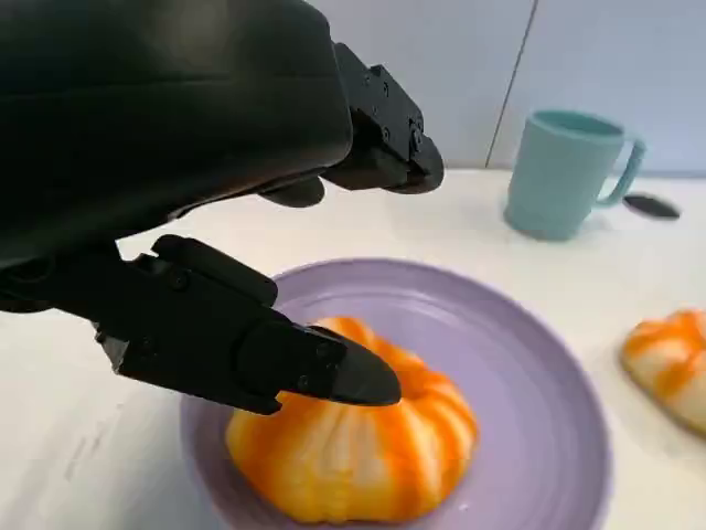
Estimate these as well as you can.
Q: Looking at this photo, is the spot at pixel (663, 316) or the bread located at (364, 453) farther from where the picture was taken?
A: spot at pixel (663, 316)
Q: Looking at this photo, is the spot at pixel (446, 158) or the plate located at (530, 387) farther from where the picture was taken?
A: spot at pixel (446, 158)
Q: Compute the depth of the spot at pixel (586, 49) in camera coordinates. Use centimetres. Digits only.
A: 41.1
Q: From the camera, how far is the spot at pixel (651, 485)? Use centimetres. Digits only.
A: 19.9
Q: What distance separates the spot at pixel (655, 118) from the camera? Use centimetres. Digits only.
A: 46.1
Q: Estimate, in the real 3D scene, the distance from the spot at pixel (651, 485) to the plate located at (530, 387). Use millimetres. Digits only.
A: 66
